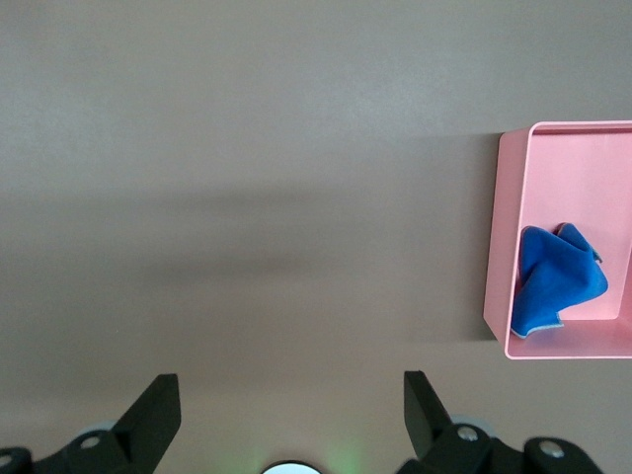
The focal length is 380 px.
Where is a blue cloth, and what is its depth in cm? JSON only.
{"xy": [563, 276], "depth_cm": 54.8}
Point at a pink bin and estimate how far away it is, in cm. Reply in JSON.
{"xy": [565, 172], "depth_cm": 56.9}
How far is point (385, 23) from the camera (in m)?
0.523
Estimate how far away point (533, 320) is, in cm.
56.5
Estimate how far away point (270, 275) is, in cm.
61.8
